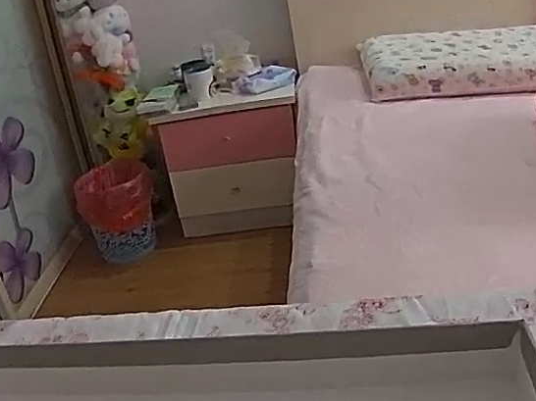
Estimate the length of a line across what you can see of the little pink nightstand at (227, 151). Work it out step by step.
True size ≈ 46.7 cm
Opposite edges: (220, 93), (238, 230)
Apparent size = √((238 - 220)² + (230 - 93)²) = 138 px
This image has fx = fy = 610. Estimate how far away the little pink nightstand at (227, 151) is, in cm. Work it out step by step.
Distance = focal length · true size / apparent size = 610 · 46.7 / 138 = 206.4 cm
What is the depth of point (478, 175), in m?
1.177
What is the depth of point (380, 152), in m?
1.341
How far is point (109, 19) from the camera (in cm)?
187.7
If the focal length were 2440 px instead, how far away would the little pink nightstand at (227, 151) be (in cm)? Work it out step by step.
Distance = focal length · true size / apparent size = 2440 · 46.7 / 138 = 825.7 cm
